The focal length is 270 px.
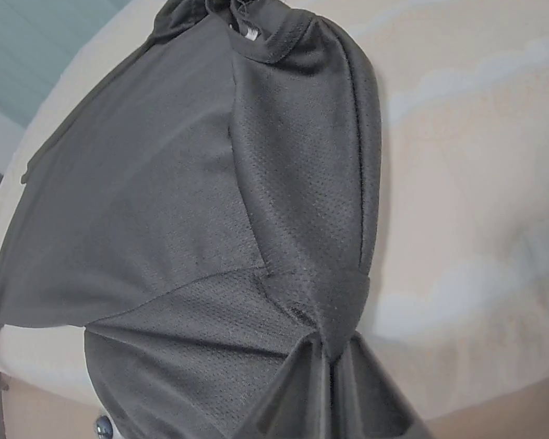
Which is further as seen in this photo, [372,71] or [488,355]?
[372,71]

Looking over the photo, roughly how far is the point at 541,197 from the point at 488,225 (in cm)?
2.2

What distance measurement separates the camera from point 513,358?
0.058 m

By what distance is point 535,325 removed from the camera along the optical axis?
0.057 metres

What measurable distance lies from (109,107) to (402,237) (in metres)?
0.313

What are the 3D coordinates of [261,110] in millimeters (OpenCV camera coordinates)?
(-7, -49, 117)

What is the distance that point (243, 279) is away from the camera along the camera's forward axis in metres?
0.104

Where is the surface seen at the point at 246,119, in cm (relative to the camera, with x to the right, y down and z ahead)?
(-1.3, -4.3, 11.4)

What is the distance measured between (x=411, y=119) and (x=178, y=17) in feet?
0.972

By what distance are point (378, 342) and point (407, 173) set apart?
0.060 m

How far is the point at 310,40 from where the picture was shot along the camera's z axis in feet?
0.390

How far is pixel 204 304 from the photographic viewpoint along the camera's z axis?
107 mm

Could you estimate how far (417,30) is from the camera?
0.364ft

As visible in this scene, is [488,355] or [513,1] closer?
[488,355]

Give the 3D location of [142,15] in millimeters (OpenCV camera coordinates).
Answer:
(-337, -467, 518)

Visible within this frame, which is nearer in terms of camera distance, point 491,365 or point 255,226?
point 491,365

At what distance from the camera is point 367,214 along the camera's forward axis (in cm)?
8.8

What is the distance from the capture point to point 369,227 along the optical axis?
87 millimetres

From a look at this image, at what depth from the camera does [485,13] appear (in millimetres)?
92

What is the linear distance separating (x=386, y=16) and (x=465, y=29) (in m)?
0.050

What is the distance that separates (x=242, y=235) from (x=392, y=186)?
6.2 centimetres
